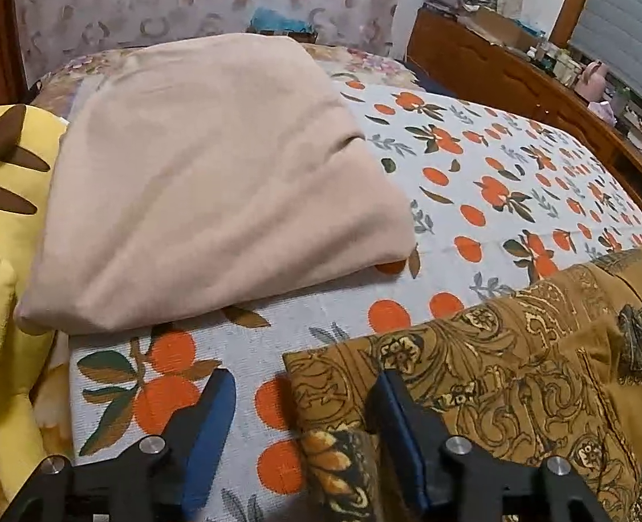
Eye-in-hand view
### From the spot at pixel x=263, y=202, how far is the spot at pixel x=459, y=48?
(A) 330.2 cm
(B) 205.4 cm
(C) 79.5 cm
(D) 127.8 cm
B

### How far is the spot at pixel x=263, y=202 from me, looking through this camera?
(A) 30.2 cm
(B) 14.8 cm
B

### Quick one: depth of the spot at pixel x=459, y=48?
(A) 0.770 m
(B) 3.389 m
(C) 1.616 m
C

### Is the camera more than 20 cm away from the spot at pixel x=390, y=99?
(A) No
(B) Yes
B

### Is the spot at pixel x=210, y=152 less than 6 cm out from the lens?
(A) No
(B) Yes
A

